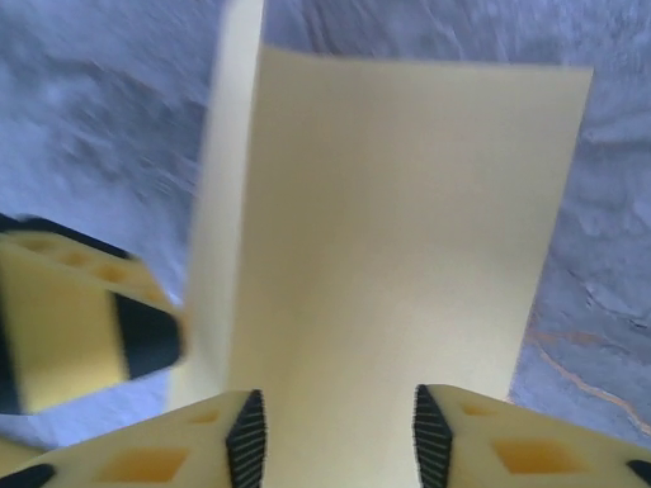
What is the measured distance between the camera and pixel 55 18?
33.4 cm

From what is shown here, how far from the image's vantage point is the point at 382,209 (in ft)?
0.51

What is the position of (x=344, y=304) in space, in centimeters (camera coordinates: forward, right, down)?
(16.5, 0.6, 2.0)

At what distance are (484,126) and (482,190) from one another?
0.02 meters

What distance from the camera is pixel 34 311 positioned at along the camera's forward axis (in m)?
0.14

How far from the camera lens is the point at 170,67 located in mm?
237

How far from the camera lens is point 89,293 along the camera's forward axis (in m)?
0.14

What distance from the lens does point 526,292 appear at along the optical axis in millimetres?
126

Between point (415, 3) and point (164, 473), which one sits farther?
point (415, 3)

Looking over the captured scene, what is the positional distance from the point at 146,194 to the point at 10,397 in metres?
0.12

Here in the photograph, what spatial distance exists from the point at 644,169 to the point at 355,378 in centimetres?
10.1

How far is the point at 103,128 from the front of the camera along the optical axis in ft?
0.93

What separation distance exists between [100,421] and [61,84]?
0.21 m

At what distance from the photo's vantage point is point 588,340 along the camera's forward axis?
116mm

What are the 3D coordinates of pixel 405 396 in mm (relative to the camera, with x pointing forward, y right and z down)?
(150, 24, 45)

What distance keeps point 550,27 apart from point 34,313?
16.2 centimetres

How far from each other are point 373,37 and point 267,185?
67mm

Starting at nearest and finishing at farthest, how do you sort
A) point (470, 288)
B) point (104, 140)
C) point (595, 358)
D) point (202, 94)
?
point (595, 358)
point (470, 288)
point (202, 94)
point (104, 140)

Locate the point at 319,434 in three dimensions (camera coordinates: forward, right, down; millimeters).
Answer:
(172, -2, 65)

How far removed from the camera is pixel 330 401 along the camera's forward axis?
0.17 metres

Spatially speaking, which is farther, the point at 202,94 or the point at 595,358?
the point at 202,94

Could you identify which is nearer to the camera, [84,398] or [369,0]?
[369,0]

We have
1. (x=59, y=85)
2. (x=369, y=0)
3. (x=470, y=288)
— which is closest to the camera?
(x=470, y=288)
